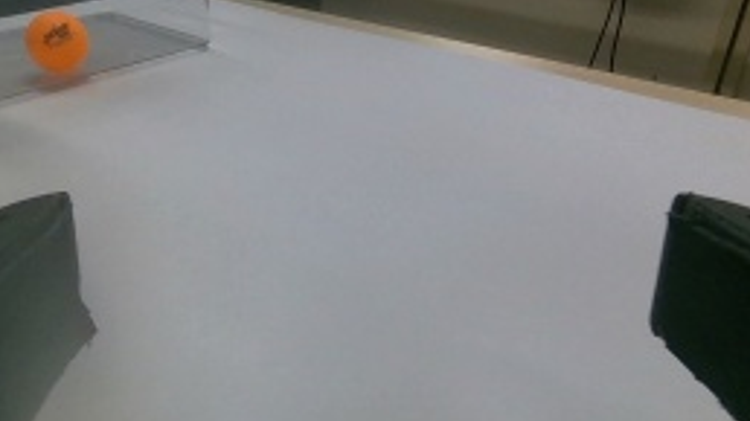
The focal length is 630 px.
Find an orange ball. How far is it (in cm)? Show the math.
Pixel: (56, 36)
Edges: (27, 42), (88, 42)
Apparent size = 88 - 27 = 61 px
Actual size ≈ 3.8 cm
Distance from the camera = focal length * actual size / apparent size = 630 * 3.8 / 61 = 39.2 cm
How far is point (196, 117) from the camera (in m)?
0.37
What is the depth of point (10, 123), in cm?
36.8
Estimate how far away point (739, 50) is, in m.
1.30
